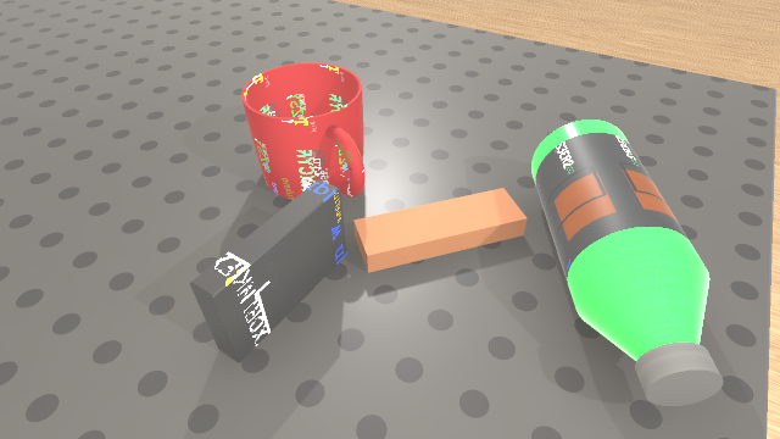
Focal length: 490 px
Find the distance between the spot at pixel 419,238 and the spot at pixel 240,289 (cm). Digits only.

11.3

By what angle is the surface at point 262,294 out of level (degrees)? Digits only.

90

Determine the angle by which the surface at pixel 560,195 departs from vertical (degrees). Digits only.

25

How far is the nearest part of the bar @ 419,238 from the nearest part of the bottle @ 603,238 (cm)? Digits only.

1.1

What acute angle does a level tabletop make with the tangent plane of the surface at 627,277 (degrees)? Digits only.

45

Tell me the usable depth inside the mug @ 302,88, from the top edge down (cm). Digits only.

5.9

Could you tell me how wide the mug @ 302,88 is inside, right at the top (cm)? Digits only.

7.7

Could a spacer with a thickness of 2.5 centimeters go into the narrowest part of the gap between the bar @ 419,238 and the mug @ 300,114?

nope

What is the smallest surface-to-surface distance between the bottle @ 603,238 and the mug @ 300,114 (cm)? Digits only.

11.0

